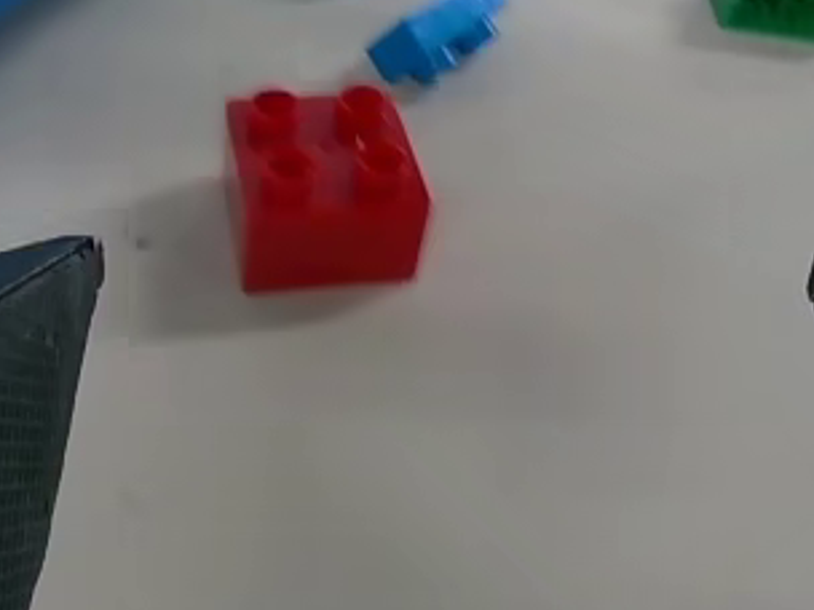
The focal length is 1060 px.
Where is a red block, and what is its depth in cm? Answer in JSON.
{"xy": [322, 180], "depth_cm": 17.9}
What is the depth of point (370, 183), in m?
0.17
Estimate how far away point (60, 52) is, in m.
0.22
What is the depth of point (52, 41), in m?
0.22
